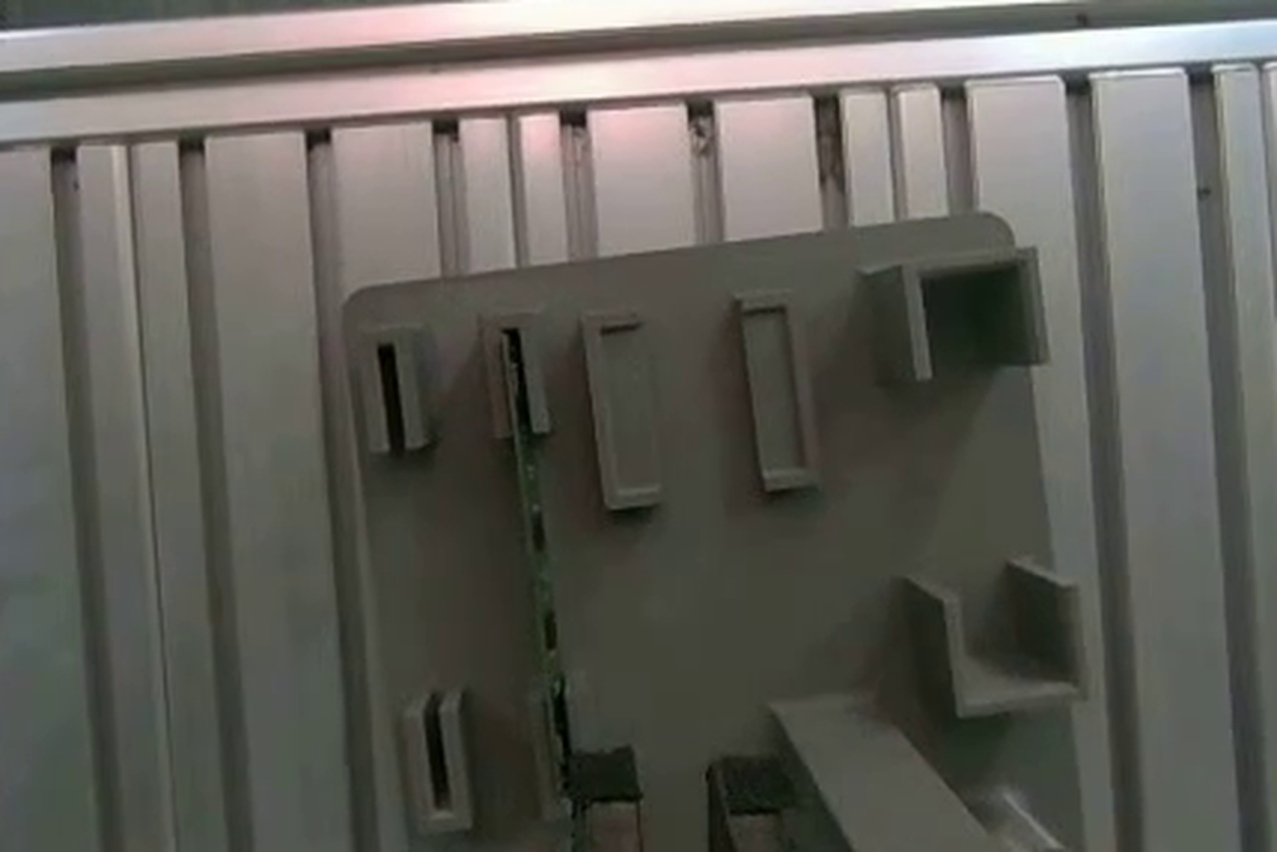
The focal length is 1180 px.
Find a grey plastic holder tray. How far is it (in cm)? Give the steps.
Pixel: (787, 424)
Edge pixels: (373, 641), (1050, 560)
Apparent size = sqrt((1050 - 373)^2 + (641 - 560)^2) = 682 px
Actual size ≈ 20.7 cm
Distance from the camera = focal length * actual size / apparent size = 1180 * 20.7 / 682 = 35.8 cm
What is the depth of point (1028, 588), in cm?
34.4
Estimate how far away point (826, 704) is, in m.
0.36
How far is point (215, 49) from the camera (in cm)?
36.2
